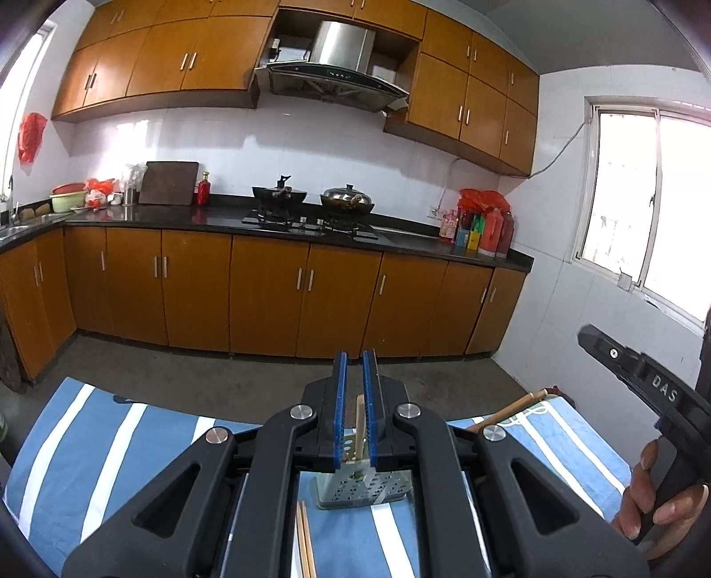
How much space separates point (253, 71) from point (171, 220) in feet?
2.899

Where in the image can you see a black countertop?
(222, 218)

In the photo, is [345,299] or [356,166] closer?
[345,299]

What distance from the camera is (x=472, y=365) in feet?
6.051

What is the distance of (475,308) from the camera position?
1.689 meters

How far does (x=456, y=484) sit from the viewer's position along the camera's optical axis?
0.144ft

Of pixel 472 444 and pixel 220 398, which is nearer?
pixel 472 444

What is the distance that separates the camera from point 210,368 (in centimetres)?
129.5

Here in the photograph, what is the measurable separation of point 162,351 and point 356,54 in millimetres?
2057

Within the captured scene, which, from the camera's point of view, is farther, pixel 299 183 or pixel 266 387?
pixel 299 183

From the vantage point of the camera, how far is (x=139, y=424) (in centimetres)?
29.1

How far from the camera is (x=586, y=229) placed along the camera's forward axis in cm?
131.7

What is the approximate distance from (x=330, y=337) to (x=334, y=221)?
2.126ft

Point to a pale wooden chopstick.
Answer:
[360,423]

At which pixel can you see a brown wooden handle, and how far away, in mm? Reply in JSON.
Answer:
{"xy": [507, 414], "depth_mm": 206}

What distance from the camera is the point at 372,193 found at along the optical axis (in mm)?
1809

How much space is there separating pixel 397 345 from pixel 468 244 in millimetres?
926

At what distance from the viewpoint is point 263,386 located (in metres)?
1.297

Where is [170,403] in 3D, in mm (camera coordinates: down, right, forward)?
(531, -855, 983)

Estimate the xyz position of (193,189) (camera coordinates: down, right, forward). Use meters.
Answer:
(-0.626, -1.021, 1.440)
